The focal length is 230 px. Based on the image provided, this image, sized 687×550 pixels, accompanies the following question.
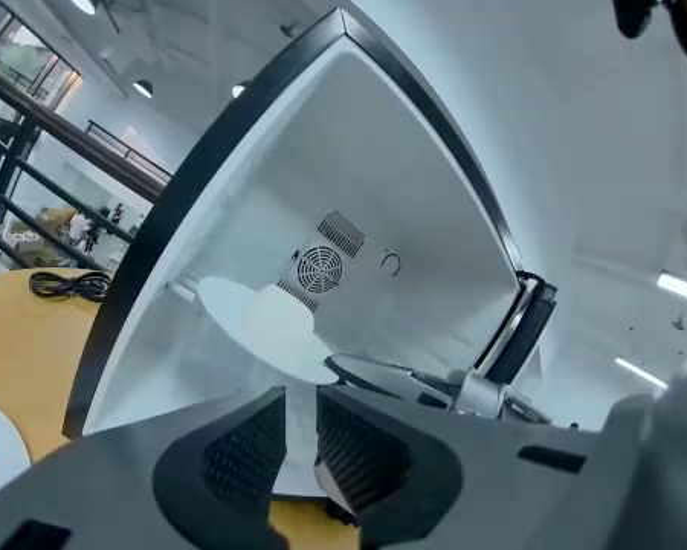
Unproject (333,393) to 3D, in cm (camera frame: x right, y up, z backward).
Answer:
(-0.3, -5.3, -9.8)

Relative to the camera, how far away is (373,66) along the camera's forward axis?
144mm

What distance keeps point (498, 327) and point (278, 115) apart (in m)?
0.36

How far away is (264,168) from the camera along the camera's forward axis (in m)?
0.30

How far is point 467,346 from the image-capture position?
31.5cm

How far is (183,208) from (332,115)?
0.17 meters

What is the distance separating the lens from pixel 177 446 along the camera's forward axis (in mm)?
46

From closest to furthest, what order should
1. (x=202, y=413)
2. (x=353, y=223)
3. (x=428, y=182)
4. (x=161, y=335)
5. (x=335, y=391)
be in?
(x=202, y=413)
(x=335, y=391)
(x=428, y=182)
(x=161, y=335)
(x=353, y=223)

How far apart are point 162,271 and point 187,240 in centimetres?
2.5

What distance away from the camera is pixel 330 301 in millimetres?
413

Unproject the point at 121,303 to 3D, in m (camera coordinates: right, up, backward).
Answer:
(-0.141, -0.019, -0.107)

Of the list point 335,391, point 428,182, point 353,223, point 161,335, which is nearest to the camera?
point 335,391

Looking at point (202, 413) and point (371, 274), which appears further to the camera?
point (371, 274)

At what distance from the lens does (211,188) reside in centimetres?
11.9

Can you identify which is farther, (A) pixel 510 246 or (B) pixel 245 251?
(B) pixel 245 251

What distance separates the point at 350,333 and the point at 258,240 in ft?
0.82

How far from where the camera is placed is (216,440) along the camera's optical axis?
0.05 meters

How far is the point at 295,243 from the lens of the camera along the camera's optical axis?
1.177 ft

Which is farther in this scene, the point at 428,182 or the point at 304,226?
the point at 304,226

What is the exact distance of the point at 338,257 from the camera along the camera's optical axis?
0.39 metres

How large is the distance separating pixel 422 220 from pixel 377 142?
5.18 inches

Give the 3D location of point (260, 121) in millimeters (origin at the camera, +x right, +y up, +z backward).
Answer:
(-48, 96, -122)
